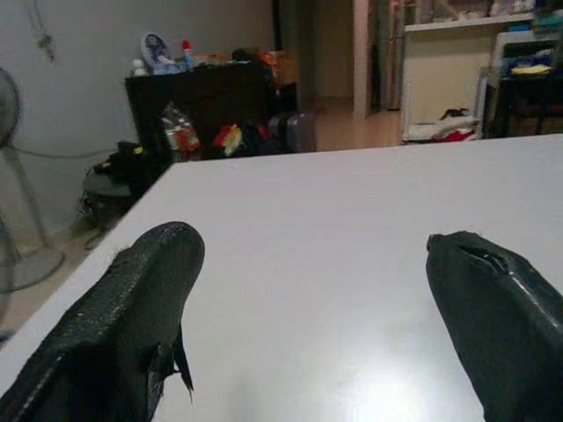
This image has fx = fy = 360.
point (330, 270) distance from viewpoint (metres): 0.372
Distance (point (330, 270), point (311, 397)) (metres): 0.148
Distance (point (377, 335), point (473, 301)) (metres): 0.223
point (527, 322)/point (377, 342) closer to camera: point (527, 322)
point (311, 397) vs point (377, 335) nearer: point (311, 397)
